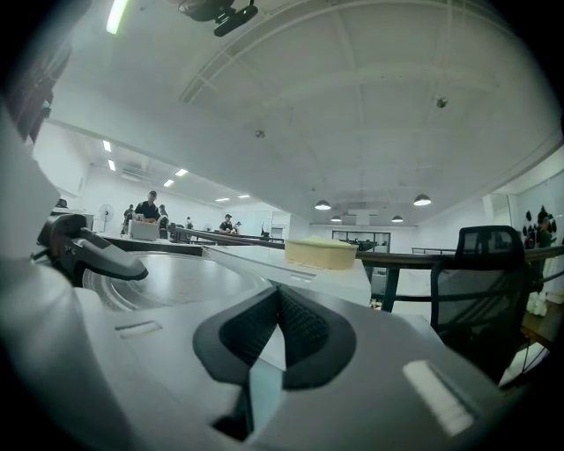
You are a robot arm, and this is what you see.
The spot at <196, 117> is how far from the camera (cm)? It's about 194.7 centimeters away.
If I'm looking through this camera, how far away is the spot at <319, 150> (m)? Close to 2.943 meters.
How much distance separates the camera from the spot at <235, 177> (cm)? It's roughly 317.3 centimeters from the lens.
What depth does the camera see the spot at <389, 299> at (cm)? 58.1 centimeters or so.
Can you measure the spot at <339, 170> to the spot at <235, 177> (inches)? Approximately 110.5 inches.
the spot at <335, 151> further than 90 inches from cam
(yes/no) Yes
